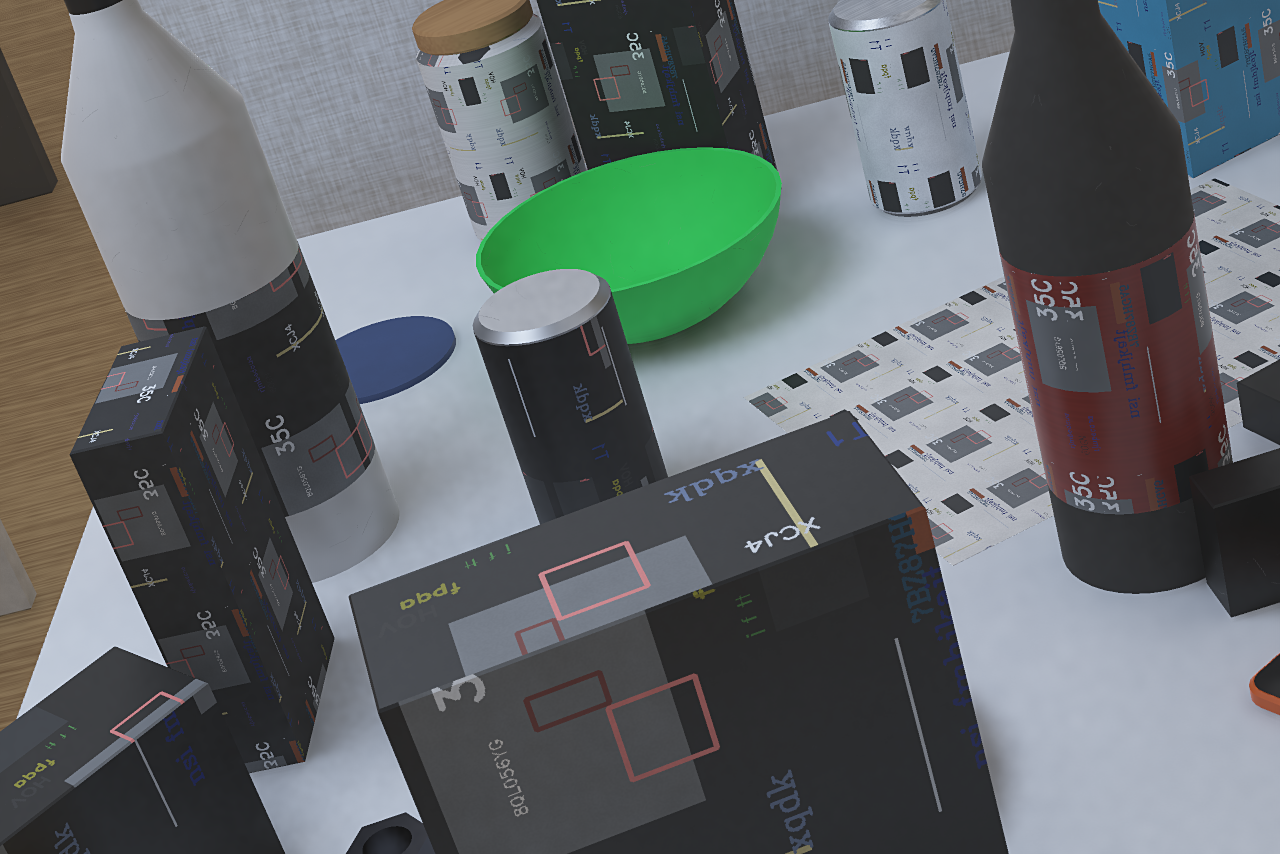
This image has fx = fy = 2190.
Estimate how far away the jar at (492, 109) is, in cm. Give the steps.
Actual size ≈ 7.8 cm
Edges: (440, 127), (561, 87)
Apparent size = √((561 − 440)² + (127 − 87)²) = 127 px
Distance = focal length × actual size ÷ apparent size = 2190 × 7.8 ÷ 127 = 134.5 cm
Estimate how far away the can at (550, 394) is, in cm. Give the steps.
Actual size ≈ 6.5 cm
Edges: (501, 411), (633, 366)
Apparent size = √((633 − 501)² + (411 − 366)²) = 139 px
Distance = focal length × actual size ÷ apparent size = 2190 × 6.5 ÷ 139 = 102.4 cm
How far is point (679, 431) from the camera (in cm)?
111.7
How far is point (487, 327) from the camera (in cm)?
99.4
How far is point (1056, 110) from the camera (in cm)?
80.7
